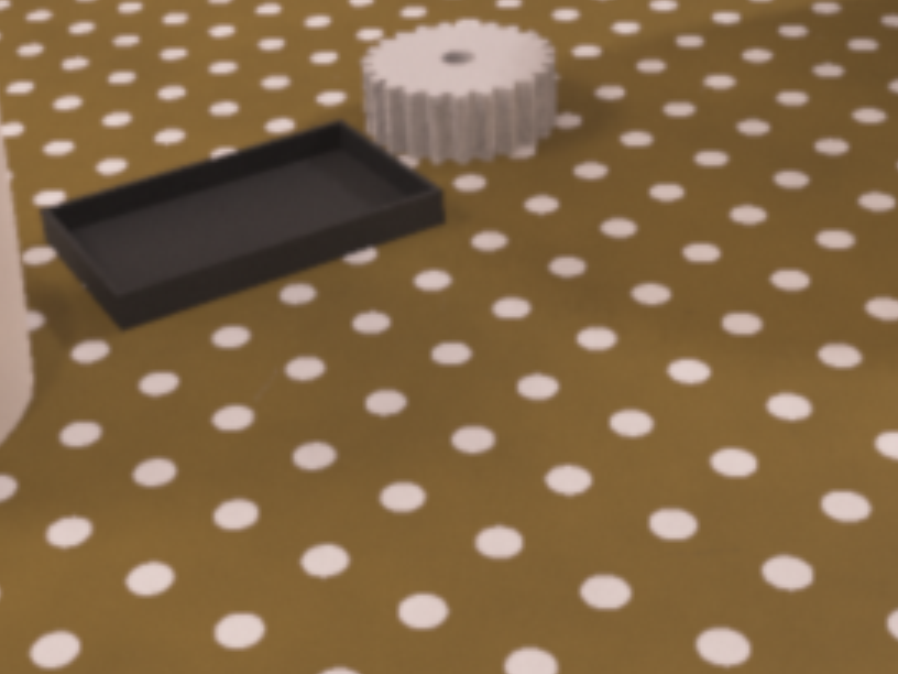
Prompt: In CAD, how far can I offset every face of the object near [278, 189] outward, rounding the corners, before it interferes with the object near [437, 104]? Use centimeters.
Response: 0.9 cm

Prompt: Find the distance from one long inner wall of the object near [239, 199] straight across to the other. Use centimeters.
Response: 5.0 cm

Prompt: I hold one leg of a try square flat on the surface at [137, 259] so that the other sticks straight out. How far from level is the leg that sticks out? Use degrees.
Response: 90°

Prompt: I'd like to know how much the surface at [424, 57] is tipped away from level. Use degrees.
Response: 1°

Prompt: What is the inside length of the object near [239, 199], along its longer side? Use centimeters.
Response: 8.5 cm

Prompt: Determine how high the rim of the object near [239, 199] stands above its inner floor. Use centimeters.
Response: 0.8 cm

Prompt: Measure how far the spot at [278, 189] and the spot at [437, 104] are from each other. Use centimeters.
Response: 4.8 cm

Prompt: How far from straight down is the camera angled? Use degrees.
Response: 58°

